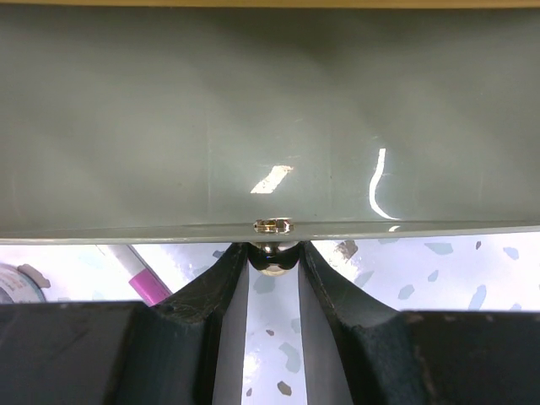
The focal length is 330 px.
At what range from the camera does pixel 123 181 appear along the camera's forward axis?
189 millimetres

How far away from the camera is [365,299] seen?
0.272 feet

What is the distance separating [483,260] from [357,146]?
0.11 metres

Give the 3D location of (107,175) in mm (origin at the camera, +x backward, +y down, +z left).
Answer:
(-189, -18, 97)

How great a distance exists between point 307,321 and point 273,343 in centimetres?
10.7

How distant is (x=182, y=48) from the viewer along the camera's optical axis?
0.616ft

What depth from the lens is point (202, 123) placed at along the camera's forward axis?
0.19 m

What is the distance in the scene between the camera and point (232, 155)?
0.633 feet

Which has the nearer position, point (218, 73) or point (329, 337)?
point (329, 337)

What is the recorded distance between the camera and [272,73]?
0.633ft

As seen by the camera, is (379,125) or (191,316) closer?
(191,316)

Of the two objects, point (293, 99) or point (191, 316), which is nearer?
point (191, 316)

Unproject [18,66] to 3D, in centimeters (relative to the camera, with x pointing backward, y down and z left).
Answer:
(-18.1, -7.8, 14.3)

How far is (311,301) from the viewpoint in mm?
90

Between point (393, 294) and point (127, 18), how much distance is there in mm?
225

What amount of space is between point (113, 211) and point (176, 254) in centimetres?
4.3

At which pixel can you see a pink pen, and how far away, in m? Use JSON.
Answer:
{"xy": [140, 278], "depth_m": 0.188}

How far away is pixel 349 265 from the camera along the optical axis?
203 mm
